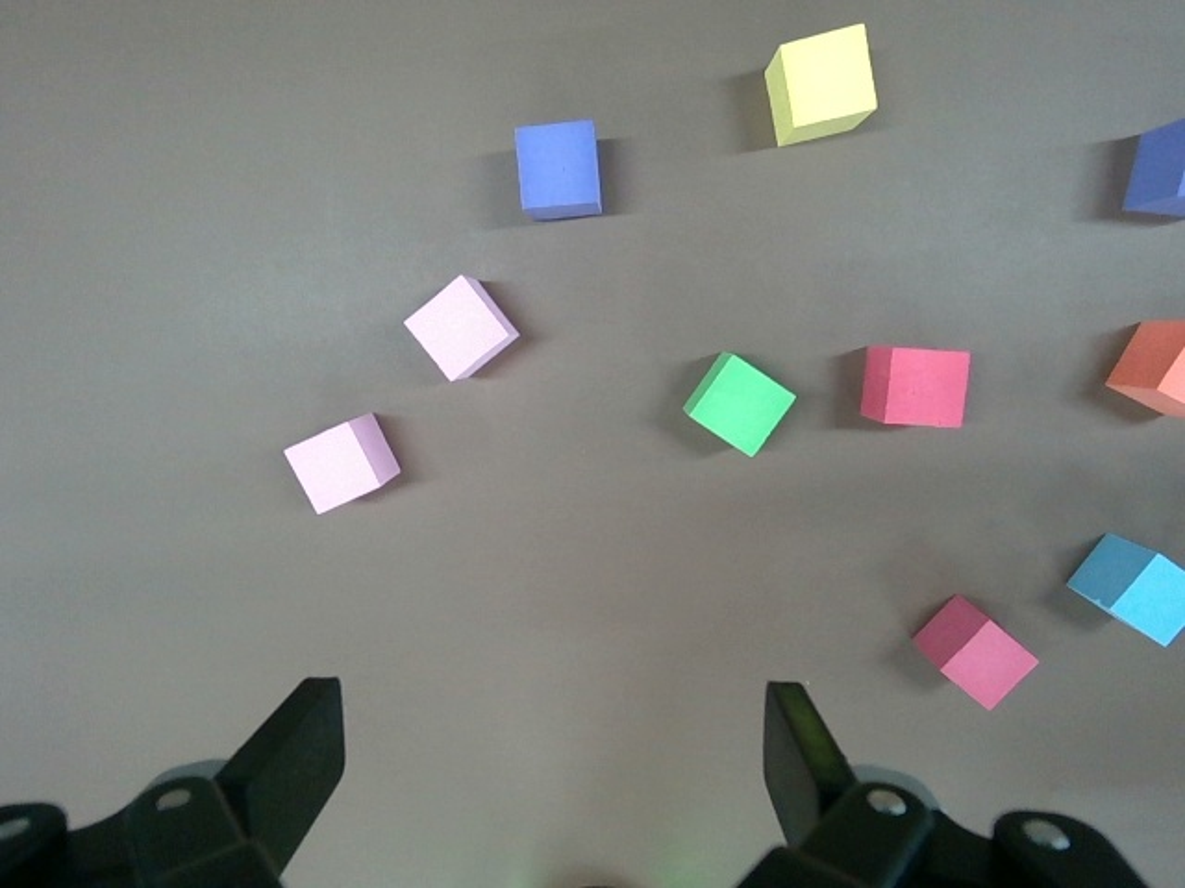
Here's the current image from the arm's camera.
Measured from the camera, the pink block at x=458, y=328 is 56 cm away.
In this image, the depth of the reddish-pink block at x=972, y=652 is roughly 60 cm.
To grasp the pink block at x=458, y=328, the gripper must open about 6 cm.
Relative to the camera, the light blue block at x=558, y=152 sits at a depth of 54 cm.
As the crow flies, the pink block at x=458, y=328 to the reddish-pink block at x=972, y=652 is 50 cm.
